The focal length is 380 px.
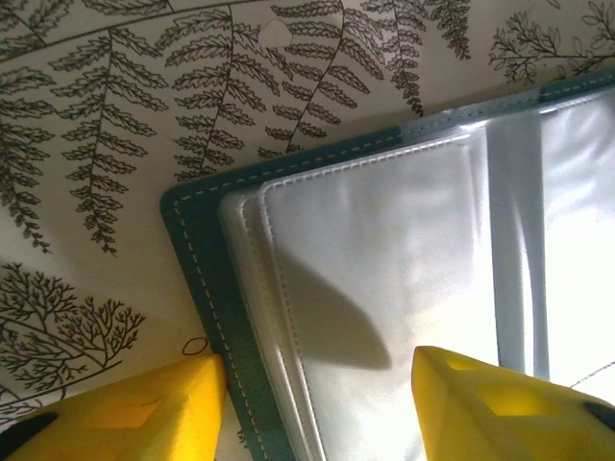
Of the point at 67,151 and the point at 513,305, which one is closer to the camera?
the point at 67,151

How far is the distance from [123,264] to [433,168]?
0.259 feet

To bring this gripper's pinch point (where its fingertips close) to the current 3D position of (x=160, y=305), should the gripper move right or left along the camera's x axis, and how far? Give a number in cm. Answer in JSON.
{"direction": "left", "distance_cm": 3.7}

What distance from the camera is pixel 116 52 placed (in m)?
0.07

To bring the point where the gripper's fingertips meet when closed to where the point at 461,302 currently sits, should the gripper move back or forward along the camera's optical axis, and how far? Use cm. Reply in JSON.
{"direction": "forward", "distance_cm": 1.8}

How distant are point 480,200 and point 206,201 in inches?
2.93

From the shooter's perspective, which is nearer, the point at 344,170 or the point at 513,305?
the point at 344,170

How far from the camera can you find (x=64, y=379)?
0.278 feet

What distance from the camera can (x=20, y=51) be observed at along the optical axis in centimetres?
7.0

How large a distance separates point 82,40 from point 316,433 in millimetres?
111

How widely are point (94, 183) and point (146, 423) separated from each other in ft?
0.16

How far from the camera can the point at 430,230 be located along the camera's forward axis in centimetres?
10.2

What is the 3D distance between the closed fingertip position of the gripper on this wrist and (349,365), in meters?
0.01

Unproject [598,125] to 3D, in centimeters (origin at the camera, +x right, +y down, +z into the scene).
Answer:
(8.6, -3.2, 11.0)

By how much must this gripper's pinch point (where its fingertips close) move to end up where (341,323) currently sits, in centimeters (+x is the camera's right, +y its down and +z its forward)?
(0.6, -1.0, 0.6)

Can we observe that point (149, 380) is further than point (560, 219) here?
No

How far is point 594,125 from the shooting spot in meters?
0.11

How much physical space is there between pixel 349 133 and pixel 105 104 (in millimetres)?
54

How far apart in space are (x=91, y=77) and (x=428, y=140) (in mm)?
77

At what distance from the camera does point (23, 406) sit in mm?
84

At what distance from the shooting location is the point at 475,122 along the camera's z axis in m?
0.10

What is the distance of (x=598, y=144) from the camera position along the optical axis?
11.3cm

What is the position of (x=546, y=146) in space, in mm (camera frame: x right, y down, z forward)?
(67, -24, 106)

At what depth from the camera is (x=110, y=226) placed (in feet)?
0.27

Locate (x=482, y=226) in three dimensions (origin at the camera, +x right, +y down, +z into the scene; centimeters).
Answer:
(5.0, -0.1, 10.7)
